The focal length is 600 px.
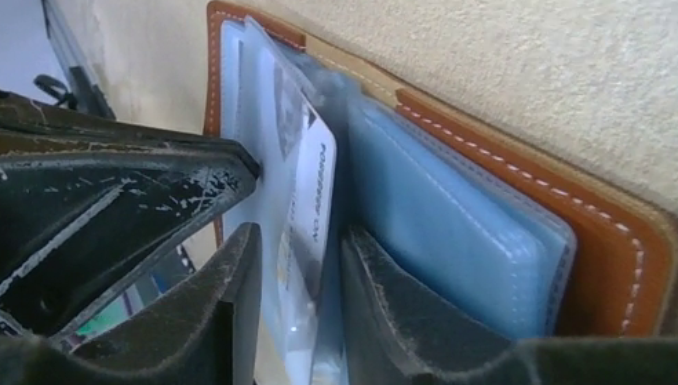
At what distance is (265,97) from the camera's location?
160 mm

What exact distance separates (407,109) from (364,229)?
0.100 ft

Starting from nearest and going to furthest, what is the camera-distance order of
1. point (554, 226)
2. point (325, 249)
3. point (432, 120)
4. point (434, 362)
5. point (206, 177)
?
point (434, 362) → point (554, 226) → point (432, 120) → point (325, 249) → point (206, 177)

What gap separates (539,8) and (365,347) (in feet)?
0.191

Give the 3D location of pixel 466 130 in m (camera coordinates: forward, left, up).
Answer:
(0.108, -0.023, 0.011)

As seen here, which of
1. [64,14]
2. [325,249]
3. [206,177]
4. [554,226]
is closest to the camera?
[554,226]

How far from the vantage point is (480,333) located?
81 mm

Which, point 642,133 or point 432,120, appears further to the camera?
point 432,120

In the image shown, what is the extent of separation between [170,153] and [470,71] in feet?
0.292

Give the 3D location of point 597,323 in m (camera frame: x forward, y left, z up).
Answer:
(0.092, -0.039, -0.020)

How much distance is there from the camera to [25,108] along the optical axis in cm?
16.9

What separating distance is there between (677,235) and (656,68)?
0.072 ft

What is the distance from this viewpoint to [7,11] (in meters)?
0.635

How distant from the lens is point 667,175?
0.080m

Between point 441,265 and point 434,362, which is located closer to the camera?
point 434,362

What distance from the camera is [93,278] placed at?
0.175 m

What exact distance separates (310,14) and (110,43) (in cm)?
28.2

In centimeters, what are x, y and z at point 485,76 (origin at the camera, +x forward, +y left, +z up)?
(10.3, -2.5, 2.0)

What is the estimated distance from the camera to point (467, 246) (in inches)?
3.99

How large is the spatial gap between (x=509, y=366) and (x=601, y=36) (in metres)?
0.060

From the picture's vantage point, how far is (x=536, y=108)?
9.6 centimetres

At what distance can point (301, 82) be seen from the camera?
0.141 m

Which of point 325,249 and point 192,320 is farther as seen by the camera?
point 325,249
